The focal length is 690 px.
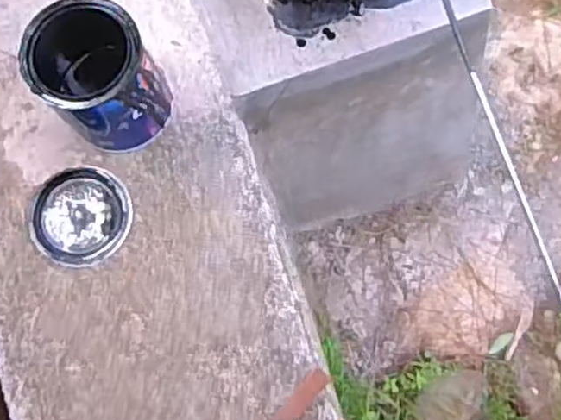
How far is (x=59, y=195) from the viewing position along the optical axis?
28.84 inches

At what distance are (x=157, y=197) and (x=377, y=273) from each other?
0.658m

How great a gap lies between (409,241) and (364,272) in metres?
0.107

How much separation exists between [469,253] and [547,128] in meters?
0.306

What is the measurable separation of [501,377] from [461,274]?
201mm

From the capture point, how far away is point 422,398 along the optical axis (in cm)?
121.9

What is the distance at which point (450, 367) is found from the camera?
1244mm

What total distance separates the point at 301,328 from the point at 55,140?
0.328m

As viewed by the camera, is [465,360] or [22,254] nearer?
[22,254]

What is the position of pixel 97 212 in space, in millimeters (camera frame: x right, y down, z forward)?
(-187, 3, 725)

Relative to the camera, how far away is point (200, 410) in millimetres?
676

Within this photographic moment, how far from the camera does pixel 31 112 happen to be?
0.761m

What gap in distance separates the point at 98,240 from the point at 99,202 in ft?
0.130

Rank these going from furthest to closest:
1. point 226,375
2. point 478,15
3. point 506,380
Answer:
point 506,380, point 478,15, point 226,375

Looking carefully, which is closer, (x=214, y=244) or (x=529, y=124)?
(x=214, y=244)

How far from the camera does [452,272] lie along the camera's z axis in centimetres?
129.8

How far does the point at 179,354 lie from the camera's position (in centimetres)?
68.9

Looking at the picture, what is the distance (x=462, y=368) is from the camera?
49.01 inches

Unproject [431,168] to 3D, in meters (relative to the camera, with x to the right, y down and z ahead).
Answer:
(0.274, -0.075, 1.245)

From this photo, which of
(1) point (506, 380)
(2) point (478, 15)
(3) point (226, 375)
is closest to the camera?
(3) point (226, 375)

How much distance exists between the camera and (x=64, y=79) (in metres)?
0.732

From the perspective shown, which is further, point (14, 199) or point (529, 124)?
point (529, 124)

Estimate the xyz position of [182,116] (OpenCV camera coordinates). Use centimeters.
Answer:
(-10.4, -9.9, 74.7)
